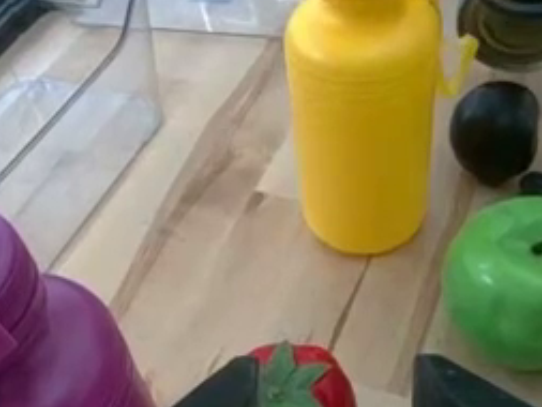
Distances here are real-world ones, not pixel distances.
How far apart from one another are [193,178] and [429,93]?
184mm

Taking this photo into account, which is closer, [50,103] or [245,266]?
[245,266]

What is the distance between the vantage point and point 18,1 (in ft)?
2.067

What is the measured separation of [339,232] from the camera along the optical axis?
39.1 centimetres

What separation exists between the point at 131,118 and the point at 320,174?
0.198 metres

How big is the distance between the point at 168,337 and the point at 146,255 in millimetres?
63

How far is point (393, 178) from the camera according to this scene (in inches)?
14.13

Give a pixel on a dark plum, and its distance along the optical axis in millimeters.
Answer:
(493, 129), 403 millimeters

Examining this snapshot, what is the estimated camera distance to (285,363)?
0.288 metres

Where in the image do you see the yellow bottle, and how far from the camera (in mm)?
[367,71], 310 mm

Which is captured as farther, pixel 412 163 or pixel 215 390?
pixel 412 163

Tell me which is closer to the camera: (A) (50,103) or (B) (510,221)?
(B) (510,221)

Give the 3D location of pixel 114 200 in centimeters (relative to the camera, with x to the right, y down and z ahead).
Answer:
(-10.2, -0.1, 45.6)

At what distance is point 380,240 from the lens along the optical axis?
390 mm

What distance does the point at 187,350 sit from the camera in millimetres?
369

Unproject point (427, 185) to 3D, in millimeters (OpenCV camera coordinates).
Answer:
(89, -10, 396)

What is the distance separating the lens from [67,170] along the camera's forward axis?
48.2cm

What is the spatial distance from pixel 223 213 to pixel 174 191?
41mm

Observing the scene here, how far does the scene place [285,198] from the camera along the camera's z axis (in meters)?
0.440
